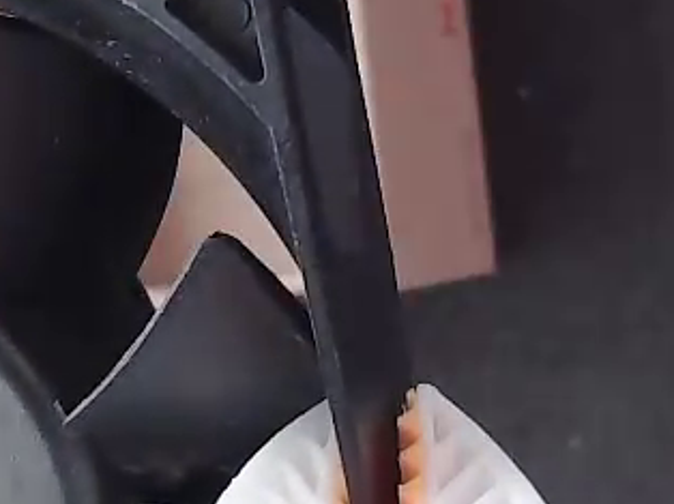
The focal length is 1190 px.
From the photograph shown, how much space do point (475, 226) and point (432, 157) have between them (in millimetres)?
40

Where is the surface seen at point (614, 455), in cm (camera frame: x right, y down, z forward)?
(8.7, 6.4, 35.9)

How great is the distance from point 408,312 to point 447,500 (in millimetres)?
257

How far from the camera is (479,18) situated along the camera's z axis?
37.2 centimetres

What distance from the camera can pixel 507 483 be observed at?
0.129 m

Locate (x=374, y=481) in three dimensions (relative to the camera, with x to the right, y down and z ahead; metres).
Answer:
(0.004, 0.025, 0.129)

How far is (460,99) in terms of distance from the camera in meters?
0.347

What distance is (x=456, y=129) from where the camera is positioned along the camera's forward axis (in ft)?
1.126

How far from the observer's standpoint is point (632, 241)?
1.162 ft

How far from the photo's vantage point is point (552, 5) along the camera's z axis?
0.362m

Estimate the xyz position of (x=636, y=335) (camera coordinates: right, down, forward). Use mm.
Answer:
(92, 26, 355)

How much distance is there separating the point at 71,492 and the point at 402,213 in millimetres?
178

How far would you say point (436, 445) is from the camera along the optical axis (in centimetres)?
13.6

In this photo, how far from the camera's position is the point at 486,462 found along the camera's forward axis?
13.3 cm

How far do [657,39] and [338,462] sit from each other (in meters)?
0.253

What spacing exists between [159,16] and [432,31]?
0.220m

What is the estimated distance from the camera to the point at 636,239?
354 millimetres
